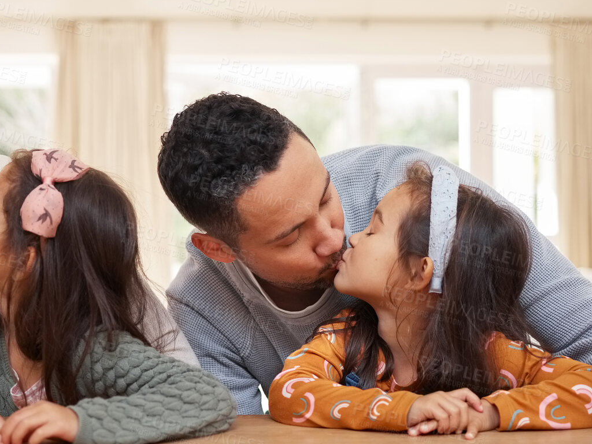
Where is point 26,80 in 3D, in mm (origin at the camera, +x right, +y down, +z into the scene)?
(-2165, -1143, 6514)

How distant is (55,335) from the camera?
118cm

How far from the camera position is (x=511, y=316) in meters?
1.34

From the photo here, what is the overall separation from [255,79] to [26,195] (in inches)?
209

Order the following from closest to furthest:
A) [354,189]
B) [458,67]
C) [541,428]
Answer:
[541,428], [354,189], [458,67]

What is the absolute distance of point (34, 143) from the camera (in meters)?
6.55

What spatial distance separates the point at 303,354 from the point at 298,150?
334 mm

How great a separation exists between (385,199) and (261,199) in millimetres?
216

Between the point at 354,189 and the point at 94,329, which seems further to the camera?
the point at 354,189

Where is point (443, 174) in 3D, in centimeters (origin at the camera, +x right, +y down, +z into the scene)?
(24, -8, 136)

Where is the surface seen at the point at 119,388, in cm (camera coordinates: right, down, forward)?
(-25, 24, 115)

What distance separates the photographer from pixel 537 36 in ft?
21.6

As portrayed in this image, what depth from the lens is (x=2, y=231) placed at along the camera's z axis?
1244 millimetres

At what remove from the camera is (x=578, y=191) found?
21.5 feet

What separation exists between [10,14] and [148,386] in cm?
567

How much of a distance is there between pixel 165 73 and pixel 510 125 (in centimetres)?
278

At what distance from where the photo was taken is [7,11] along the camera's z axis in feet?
20.1

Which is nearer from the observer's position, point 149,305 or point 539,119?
point 149,305

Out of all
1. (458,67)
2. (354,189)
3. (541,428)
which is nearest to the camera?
(541,428)

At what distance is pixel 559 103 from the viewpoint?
668 cm

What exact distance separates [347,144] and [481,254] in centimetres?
557

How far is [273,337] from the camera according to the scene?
159 centimetres

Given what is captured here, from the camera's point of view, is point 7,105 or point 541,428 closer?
point 541,428
